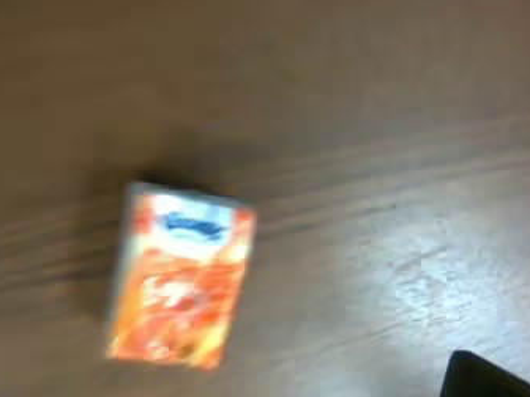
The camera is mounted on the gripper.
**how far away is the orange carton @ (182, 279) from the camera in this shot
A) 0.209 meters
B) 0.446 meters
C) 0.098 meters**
A

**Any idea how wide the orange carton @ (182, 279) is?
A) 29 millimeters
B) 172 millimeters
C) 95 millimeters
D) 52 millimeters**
D

